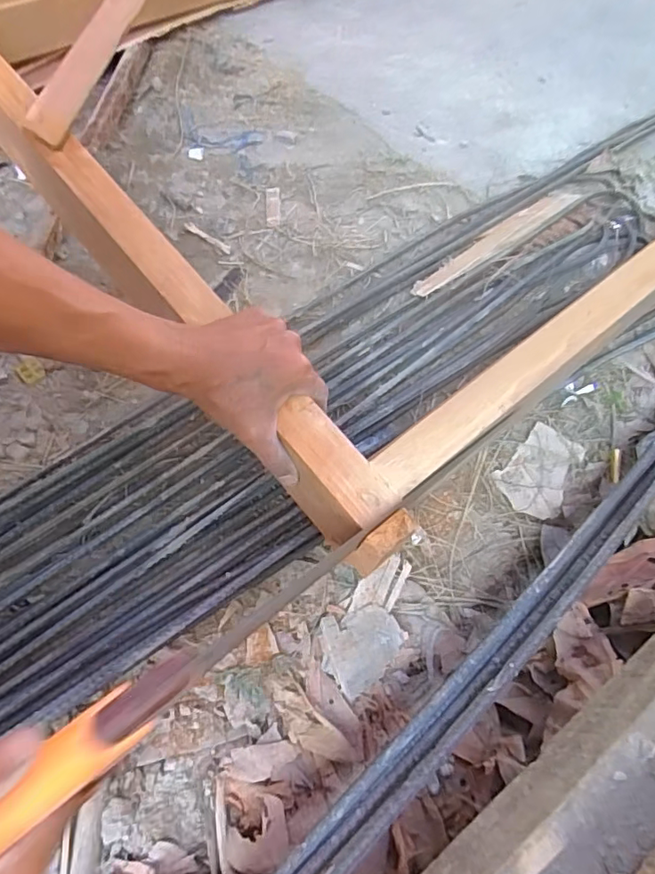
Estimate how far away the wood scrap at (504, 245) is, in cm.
73.9
